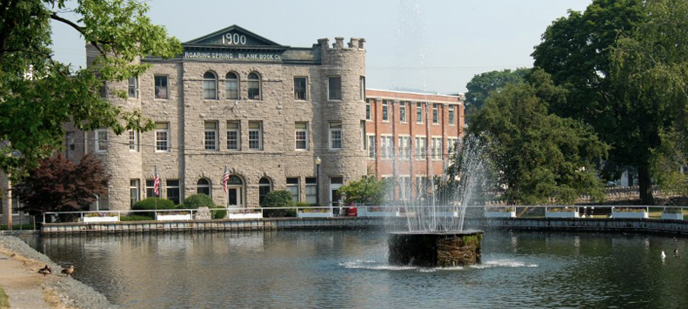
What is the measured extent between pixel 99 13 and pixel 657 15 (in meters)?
29.6

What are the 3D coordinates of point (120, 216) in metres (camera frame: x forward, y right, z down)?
(61.57, -13.95, 3.85)

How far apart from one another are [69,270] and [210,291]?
5.03 m

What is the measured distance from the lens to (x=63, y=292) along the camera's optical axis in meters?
24.5

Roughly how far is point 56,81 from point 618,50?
1298 inches

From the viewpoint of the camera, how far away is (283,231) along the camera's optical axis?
60.7 m

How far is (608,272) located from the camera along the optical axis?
31707 mm

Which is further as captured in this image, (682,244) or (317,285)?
(682,244)

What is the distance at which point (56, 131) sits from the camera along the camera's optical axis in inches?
1185

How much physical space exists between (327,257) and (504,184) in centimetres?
2301

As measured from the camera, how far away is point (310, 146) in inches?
2855

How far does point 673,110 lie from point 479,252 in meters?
18.9

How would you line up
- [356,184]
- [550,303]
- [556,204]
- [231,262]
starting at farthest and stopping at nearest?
1. [356,184]
2. [556,204]
3. [231,262]
4. [550,303]

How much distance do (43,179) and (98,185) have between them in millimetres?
3303

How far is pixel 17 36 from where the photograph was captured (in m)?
30.2

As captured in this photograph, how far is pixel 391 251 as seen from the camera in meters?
34.9

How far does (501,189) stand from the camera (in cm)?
5980

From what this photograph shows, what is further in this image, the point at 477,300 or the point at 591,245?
the point at 591,245

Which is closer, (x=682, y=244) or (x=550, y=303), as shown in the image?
(x=550, y=303)

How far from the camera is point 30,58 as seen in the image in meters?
30.8

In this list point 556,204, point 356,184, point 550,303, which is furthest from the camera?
point 356,184

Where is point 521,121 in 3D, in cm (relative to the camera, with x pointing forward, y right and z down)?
(5832, 1060, -197)

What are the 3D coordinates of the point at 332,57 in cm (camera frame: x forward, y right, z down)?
(7233, -83, -719)
